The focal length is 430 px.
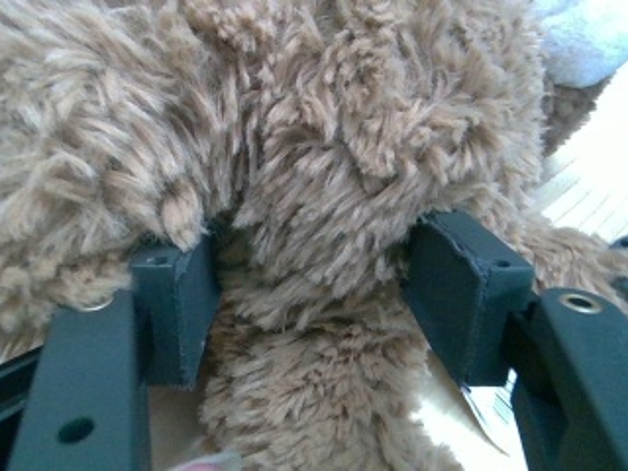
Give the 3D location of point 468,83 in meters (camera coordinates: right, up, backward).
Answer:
(0.032, 0.032, -0.091)

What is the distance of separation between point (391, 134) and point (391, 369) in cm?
5.4

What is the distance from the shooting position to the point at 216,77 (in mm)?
79

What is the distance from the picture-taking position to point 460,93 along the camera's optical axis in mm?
91

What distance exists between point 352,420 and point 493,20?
3.66 inches

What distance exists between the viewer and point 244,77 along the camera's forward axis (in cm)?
7.9

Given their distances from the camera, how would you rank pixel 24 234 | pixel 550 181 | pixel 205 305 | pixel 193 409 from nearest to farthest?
pixel 24 234 → pixel 205 305 → pixel 193 409 → pixel 550 181

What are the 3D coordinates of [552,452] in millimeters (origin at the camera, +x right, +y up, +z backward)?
(35, -32, -65)

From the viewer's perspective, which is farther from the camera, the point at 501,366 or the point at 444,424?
the point at 444,424

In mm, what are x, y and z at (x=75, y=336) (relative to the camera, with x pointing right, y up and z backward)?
(-37, -16, -63)

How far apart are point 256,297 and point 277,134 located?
0.037 meters

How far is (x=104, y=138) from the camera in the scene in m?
0.072

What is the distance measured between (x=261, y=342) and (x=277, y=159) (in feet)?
0.147

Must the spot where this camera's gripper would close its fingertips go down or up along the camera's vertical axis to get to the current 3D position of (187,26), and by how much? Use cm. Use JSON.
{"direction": "up", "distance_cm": 3.3}

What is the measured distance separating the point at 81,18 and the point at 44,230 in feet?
0.122

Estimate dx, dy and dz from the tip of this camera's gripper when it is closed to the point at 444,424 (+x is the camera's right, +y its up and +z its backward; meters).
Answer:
(0.051, -0.074, -0.052)

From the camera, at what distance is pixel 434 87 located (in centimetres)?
8.8

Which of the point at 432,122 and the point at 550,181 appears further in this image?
the point at 550,181

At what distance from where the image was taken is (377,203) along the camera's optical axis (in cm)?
8.8

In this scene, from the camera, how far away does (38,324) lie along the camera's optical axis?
0.229 feet

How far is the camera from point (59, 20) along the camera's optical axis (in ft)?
0.226

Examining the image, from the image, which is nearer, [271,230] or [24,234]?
[24,234]

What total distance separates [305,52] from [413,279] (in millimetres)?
54

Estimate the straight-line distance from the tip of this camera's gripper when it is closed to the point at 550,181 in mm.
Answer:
202

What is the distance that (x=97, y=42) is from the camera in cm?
7.1

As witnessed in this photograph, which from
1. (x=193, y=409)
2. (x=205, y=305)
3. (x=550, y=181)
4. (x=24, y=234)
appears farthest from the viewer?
(x=550, y=181)

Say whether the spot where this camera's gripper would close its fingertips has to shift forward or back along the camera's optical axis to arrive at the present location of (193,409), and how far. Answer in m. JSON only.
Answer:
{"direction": "forward", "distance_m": 0.029}
